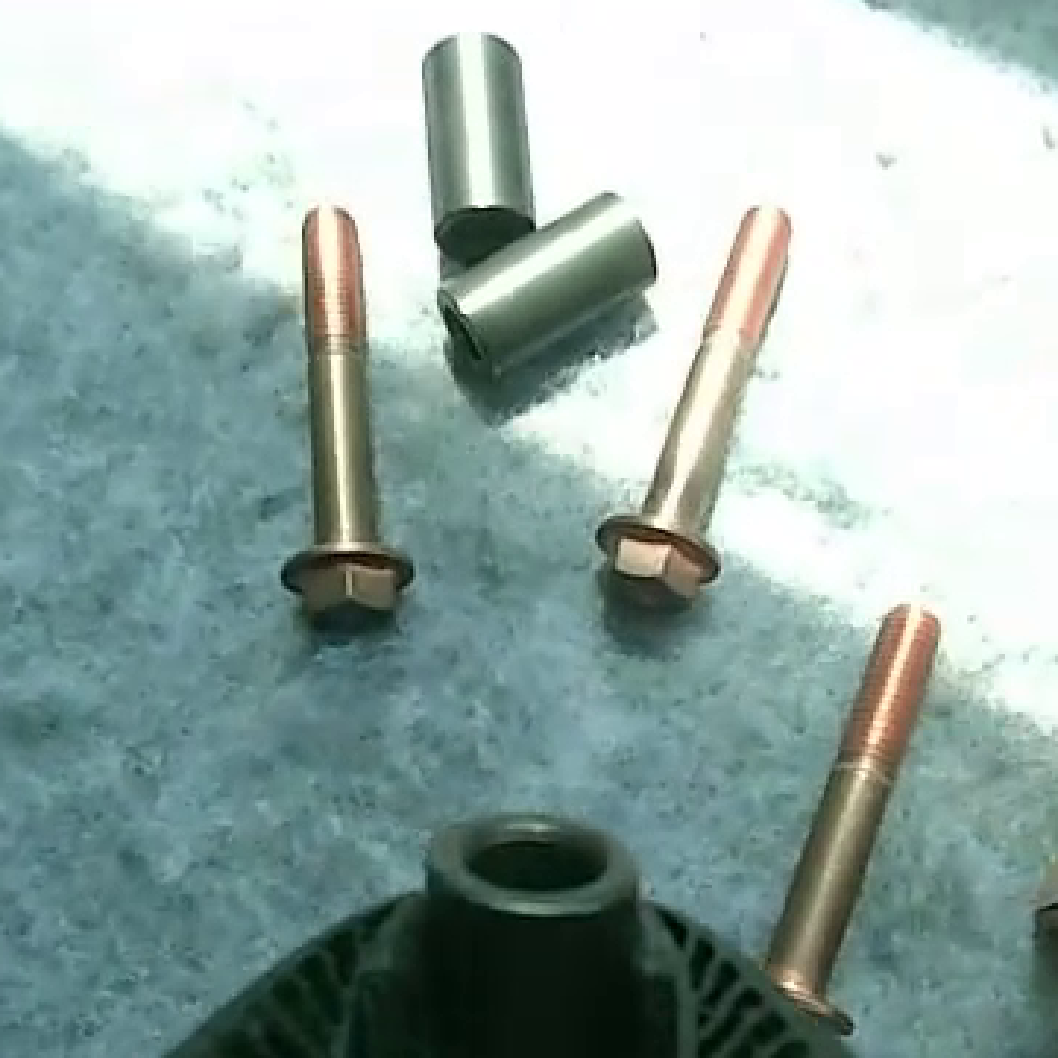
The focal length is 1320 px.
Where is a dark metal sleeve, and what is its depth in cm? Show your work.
Pixel: (473, 71)
Endpoints: (430, 152), (526, 143)
Size in pixels = √((526 − 430)² + (152 − 143)²) = 96 px
True size ≈ 1.6 cm
Distance from the camera = focal length × true size / size in pixels = 1320 × 1.6 / 96 = 22.0 cm
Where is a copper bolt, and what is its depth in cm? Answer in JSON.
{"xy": [830, 877], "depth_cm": 19.7}
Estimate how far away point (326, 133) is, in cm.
23.4
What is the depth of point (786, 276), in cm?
23.0
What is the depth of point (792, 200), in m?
0.234
